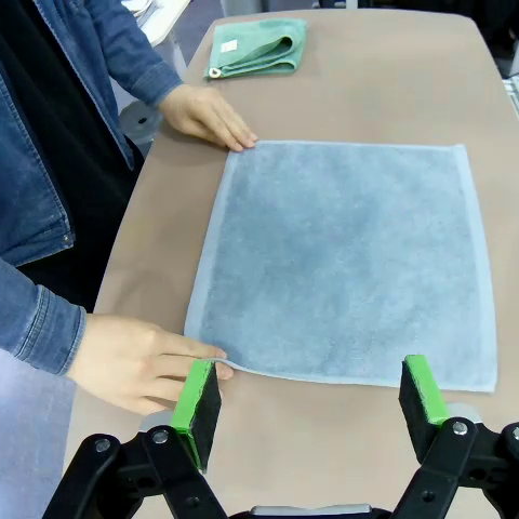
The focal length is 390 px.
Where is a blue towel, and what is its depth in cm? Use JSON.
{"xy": [344, 261], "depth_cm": 45.7}
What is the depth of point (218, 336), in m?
0.42
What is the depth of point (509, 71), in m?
1.88
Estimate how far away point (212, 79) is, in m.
0.65
